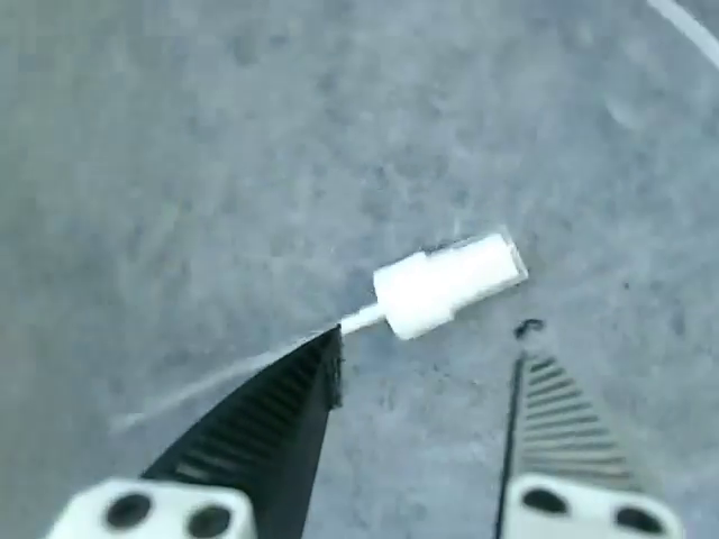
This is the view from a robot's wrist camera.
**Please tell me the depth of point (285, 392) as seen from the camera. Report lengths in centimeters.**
Its depth is about 10.6 centimeters.

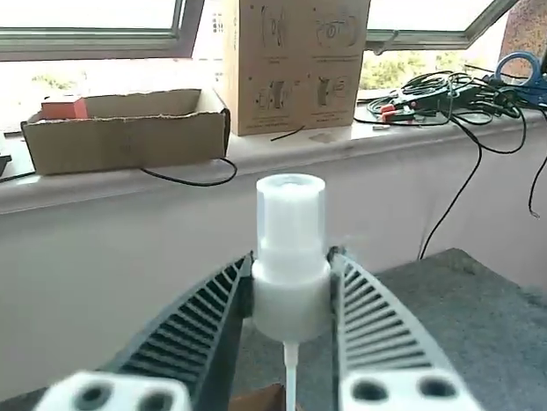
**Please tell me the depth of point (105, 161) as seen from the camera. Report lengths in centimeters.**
Its depth is about 39.7 centimeters.

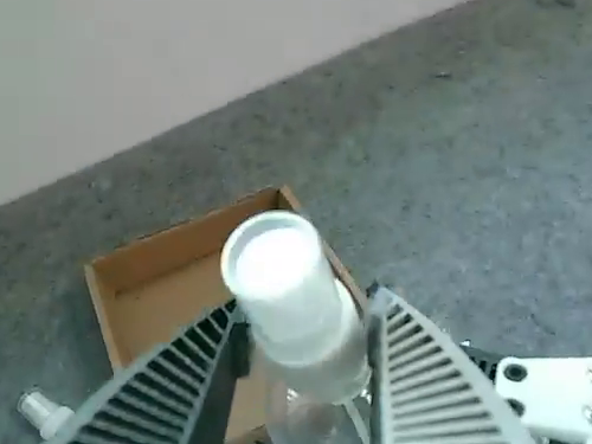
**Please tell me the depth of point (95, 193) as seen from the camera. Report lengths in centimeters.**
Its depth is about 45.1 centimeters.

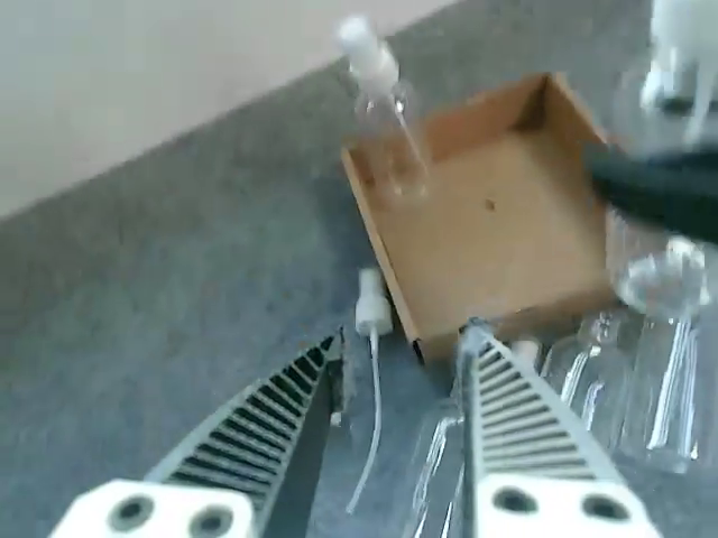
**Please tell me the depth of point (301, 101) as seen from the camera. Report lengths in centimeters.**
Its depth is about 43.4 centimeters.

